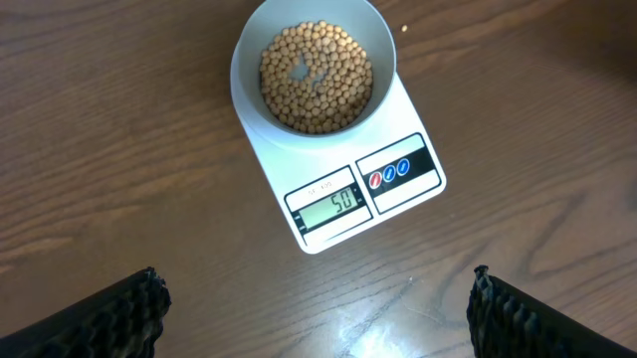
In the photo, the white scale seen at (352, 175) is found to the right of the gripper.
The white scale lies at roughly 29.8 centimetres from the camera.
